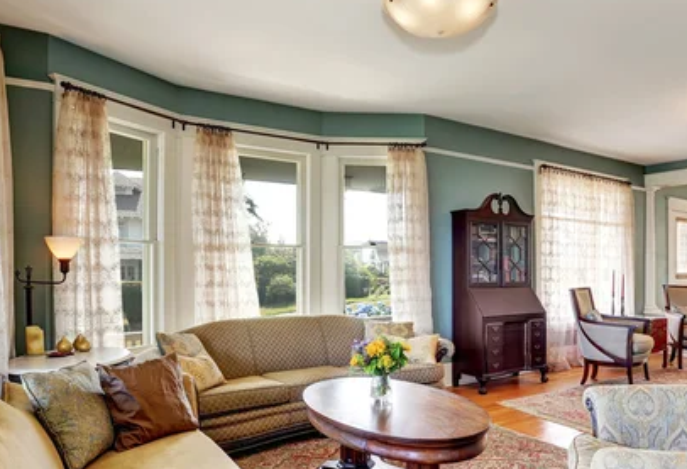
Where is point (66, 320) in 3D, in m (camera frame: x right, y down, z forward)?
(-1.75, 0.56, 3.56)

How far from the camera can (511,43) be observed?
346 centimetres

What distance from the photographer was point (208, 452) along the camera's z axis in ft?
7.58

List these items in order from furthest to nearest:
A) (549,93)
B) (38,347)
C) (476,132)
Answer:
(476,132)
(549,93)
(38,347)

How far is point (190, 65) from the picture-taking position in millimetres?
4128

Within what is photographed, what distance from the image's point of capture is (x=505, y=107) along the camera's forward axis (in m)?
4.89

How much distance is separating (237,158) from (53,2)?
1671 mm

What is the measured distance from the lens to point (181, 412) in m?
2.65

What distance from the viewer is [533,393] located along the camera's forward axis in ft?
15.7

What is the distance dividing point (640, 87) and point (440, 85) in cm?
165

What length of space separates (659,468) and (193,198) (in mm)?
3761

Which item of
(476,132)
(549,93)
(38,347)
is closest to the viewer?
(38,347)

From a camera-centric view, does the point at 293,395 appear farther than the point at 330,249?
No

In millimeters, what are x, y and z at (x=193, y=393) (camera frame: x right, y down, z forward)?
(-814, 882, 2949)

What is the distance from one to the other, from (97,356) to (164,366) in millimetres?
724

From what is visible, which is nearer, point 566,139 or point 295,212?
point 295,212

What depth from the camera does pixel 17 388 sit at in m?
2.34

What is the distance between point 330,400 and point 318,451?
2.89ft

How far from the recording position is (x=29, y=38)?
368 centimetres

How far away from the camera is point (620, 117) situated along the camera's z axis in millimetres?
5018

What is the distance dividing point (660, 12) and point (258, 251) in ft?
11.6

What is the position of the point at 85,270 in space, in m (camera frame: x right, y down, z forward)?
(-1.68, 0.25, 3.67)

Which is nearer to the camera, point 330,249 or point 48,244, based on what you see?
point 48,244
